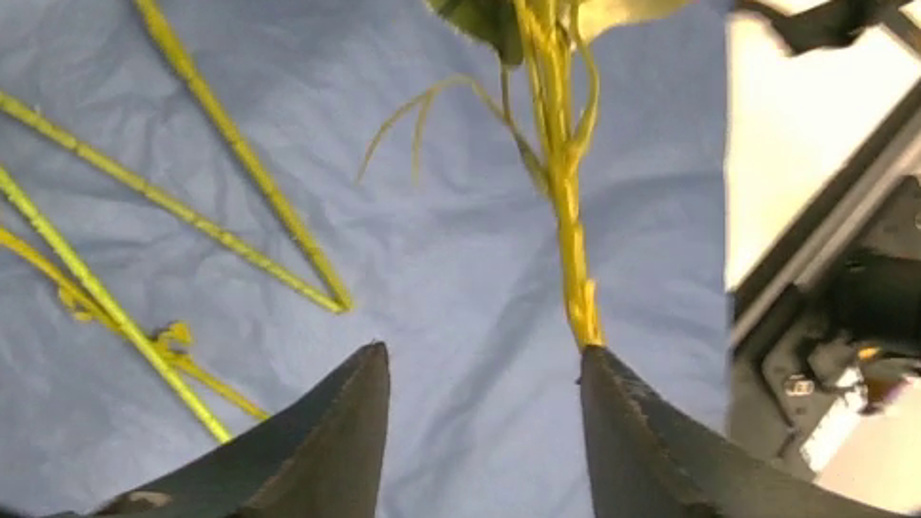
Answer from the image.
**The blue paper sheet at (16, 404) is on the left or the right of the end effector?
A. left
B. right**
A. left

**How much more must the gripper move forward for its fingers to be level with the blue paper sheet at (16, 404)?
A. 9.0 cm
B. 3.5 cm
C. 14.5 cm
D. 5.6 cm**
D. 5.6 cm

